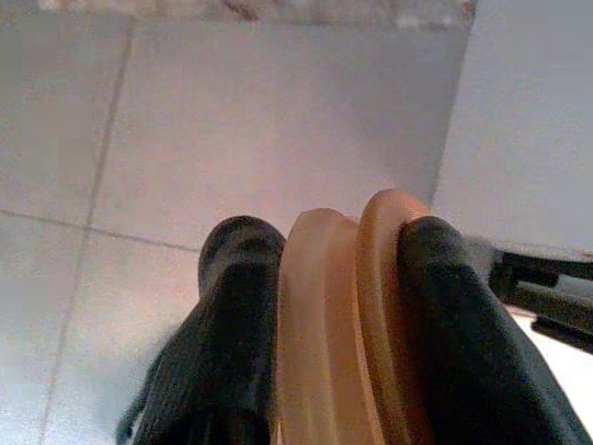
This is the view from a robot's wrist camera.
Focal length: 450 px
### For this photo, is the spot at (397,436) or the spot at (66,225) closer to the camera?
The spot at (397,436)

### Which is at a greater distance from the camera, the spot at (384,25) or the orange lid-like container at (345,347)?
The spot at (384,25)

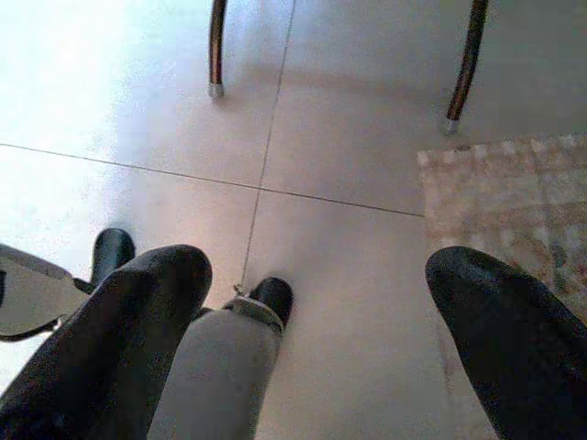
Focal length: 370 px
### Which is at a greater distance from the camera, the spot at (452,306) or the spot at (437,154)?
The spot at (437,154)

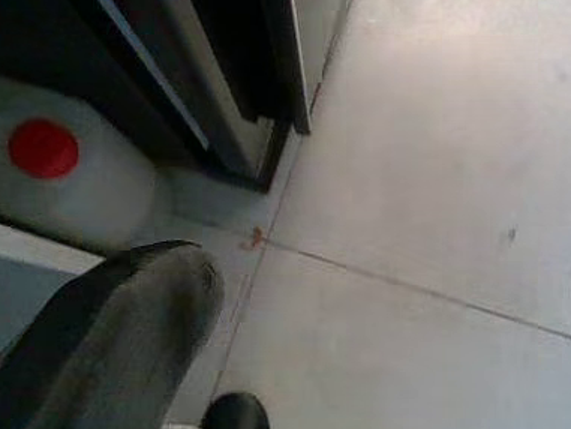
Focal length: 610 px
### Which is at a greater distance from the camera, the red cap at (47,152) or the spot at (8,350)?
The red cap at (47,152)

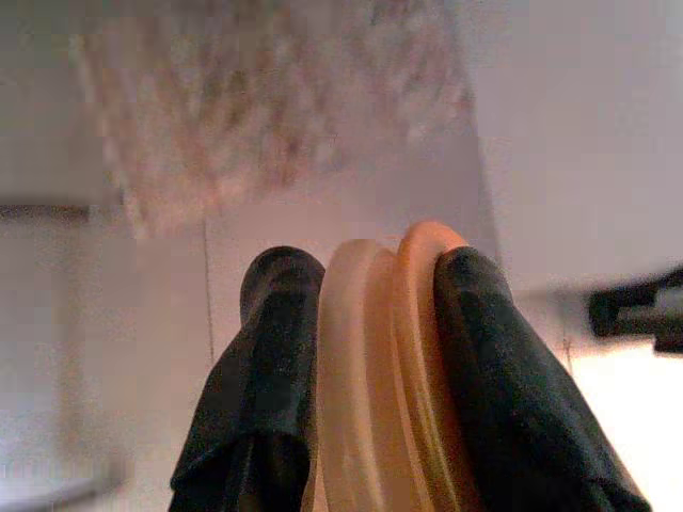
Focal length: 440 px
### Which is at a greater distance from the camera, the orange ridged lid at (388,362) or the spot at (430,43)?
The spot at (430,43)

